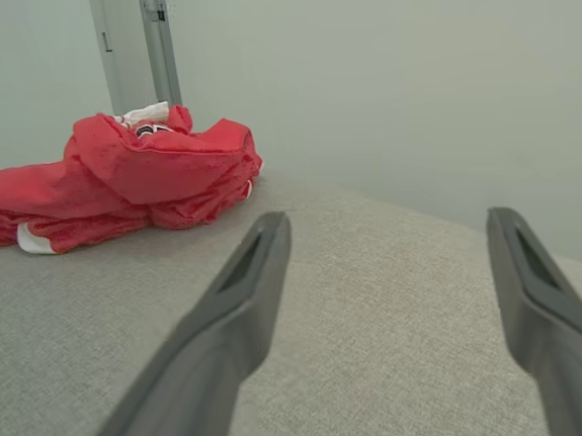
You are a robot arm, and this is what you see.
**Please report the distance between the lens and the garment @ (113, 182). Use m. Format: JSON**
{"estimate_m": 0.39}

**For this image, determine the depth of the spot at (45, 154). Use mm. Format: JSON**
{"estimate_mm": 858}

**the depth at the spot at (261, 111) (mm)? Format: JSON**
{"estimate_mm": 882}

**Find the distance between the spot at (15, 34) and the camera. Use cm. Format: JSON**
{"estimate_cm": 78}

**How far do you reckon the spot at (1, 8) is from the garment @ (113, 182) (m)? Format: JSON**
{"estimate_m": 0.53}

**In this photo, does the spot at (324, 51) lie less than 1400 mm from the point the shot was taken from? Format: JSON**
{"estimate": true}

